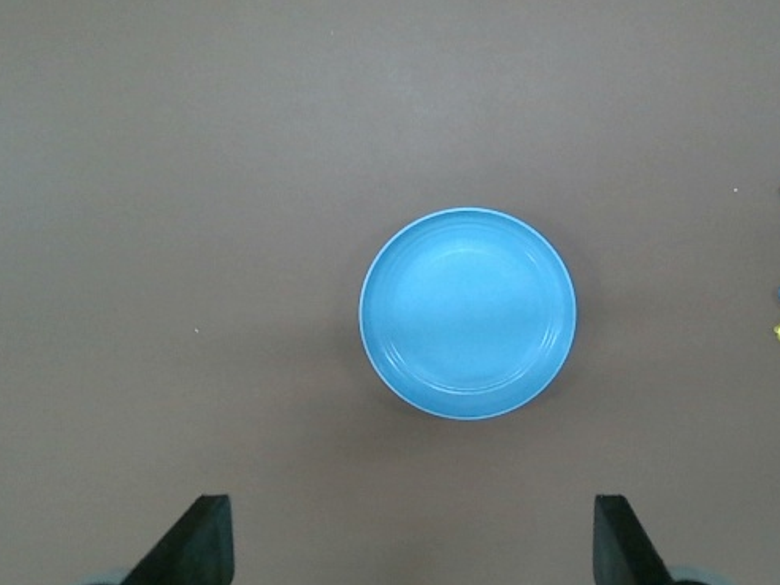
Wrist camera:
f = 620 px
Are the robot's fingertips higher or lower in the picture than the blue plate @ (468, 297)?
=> lower
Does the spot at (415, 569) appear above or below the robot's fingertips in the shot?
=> below
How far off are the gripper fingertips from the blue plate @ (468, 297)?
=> approximately 412 mm
